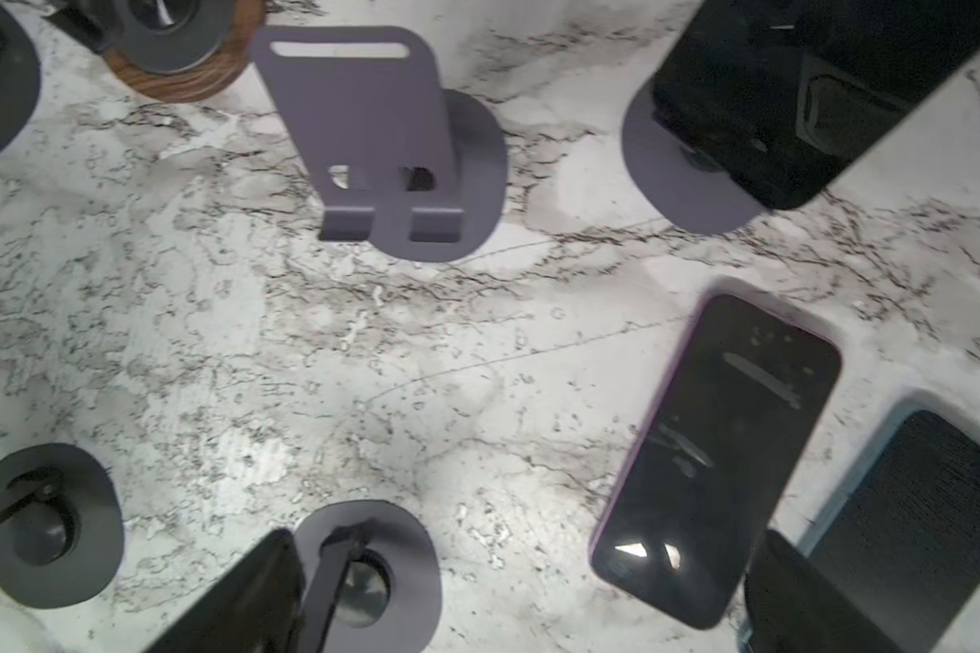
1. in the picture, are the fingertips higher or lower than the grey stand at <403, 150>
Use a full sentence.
The fingertips are lower in the picture.
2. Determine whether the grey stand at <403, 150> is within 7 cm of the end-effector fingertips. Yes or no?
no
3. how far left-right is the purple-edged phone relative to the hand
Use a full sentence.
The horizontal offset in the image from the tool tip to the purple-edged phone is 8.6 cm right.
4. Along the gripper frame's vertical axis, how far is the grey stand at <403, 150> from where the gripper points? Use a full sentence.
In the gripper's own frame, the vertical correction needed to align with the grey stand at <403, 150> is 3.5 cm up.
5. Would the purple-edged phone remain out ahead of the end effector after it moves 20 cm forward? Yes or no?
no
